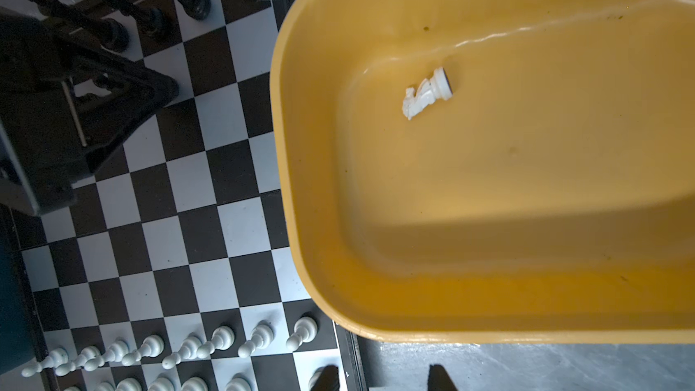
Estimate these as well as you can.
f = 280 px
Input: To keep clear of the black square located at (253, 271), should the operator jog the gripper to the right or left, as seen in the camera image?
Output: Right.
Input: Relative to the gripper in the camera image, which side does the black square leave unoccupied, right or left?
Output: Right.
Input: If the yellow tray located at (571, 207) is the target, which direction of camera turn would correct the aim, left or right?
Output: Right.
